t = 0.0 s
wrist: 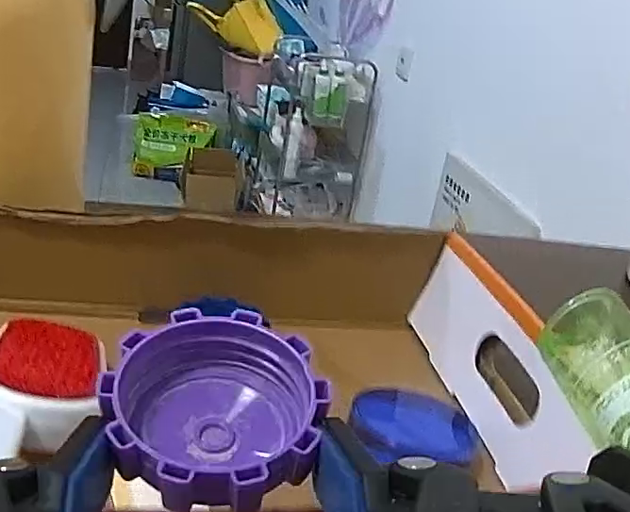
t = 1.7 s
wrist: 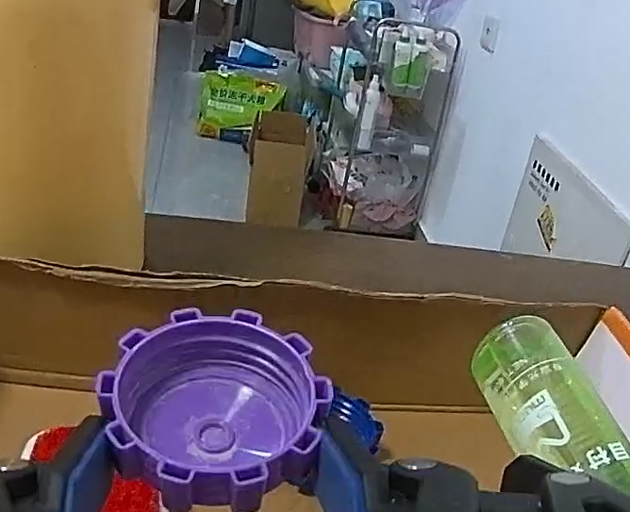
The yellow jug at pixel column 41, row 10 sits 28.5cm from the camera.
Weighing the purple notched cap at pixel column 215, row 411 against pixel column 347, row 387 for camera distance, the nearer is the purple notched cap at pixel column 215, row 411.
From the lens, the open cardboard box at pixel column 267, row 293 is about 30.1cm away.
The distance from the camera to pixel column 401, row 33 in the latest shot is 176.3cm.
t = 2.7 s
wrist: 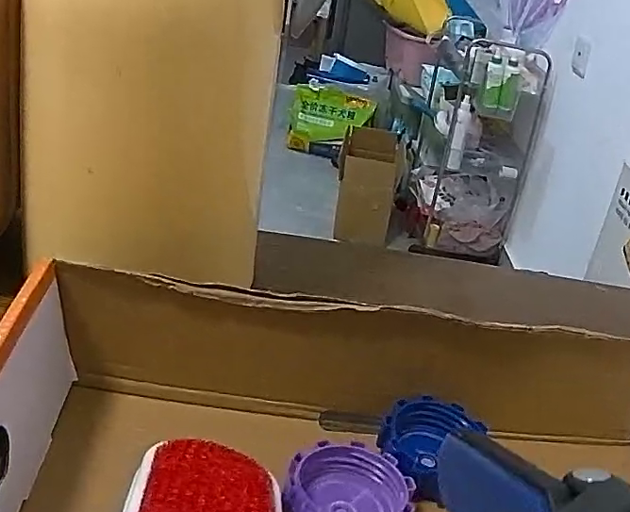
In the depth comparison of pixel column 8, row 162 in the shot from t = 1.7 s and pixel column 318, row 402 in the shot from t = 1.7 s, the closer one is pixel column 318, row 402 in the shot from t = 1.7 s.
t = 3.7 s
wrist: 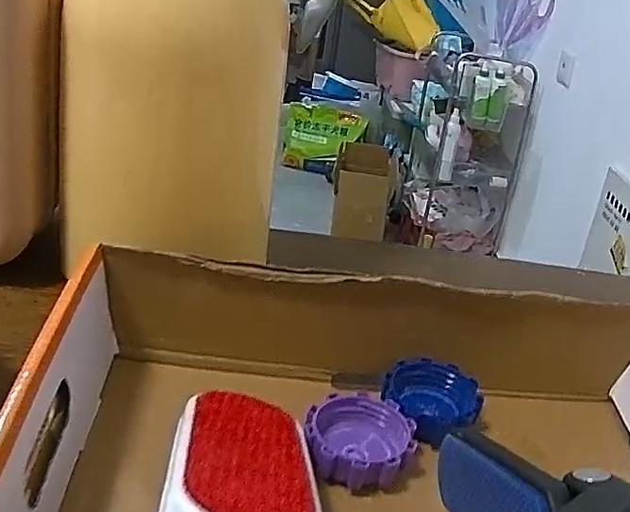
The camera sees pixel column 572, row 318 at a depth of 37.6cm.
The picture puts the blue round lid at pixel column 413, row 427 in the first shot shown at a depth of 32.6cm.
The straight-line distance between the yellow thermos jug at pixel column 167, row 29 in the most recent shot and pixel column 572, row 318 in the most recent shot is 27.1cm.
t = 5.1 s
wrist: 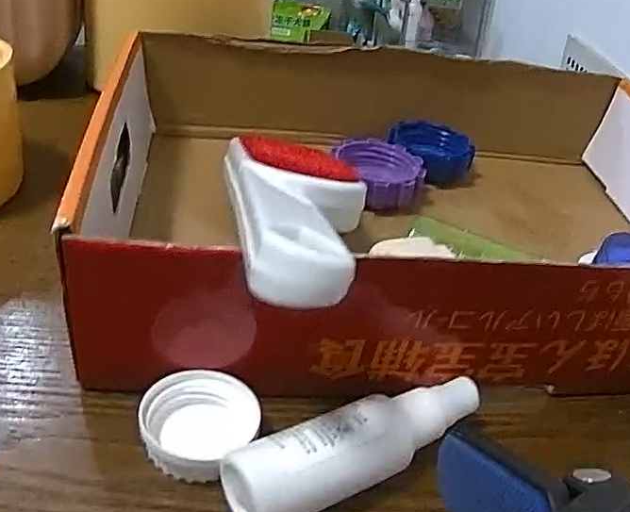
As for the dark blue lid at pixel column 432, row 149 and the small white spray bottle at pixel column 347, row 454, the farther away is the dark blue lid.
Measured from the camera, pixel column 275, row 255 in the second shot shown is 45.8cm away.
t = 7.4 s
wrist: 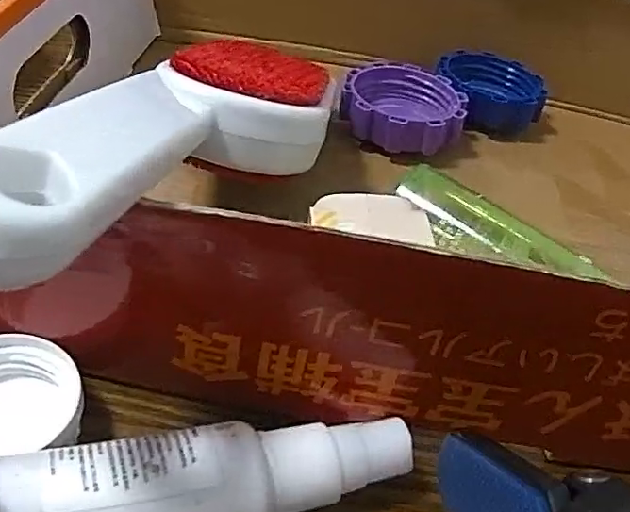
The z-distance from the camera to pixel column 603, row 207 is 28.3cm.
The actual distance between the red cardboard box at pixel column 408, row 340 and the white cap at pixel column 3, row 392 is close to 10.0cm.
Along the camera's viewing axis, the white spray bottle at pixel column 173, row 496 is 13.7cm out.
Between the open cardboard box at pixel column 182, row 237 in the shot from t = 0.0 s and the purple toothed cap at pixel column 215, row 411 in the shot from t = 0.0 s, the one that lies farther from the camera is the open cardboard box.
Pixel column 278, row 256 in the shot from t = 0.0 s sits 42.1cm from the camera.
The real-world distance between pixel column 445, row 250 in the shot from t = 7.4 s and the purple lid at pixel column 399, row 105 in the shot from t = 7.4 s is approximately 16.3cm.
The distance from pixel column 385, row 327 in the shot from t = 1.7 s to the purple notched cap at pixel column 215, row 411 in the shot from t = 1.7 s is 16.7cm.
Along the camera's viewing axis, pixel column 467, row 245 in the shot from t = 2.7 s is 209.7cm out.
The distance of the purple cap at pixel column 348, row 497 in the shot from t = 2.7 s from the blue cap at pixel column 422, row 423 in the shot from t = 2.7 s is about 6.1cm.
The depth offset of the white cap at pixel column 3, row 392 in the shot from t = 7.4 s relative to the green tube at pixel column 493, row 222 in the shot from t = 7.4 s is -4.3cm.
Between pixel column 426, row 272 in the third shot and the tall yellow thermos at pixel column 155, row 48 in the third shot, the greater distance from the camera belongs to pixel column 426, row 272 in the third shot.
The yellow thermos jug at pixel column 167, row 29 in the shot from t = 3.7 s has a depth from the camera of 35.6cm.
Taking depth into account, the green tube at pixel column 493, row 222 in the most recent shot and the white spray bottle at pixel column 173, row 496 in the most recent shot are 12.2cm apart.
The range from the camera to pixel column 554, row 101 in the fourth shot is 179.3cm.
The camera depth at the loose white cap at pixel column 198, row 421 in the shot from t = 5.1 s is 23.0cm.
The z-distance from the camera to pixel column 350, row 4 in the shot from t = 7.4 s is 33.1cm.
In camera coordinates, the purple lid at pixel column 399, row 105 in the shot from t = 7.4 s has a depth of 28.7cm.
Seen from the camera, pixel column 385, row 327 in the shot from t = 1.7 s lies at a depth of 31.9cm.
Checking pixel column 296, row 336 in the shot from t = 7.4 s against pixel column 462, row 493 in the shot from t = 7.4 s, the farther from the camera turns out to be pixel column 296, row 336 in the shot from t = 7.4 s.
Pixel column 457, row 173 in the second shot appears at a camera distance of 185.4cm.
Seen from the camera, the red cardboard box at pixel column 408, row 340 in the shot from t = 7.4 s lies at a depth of 15.5cm.
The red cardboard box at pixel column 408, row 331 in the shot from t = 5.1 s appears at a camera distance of 24.3cm.
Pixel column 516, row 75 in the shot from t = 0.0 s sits 132.4cm from the camera.
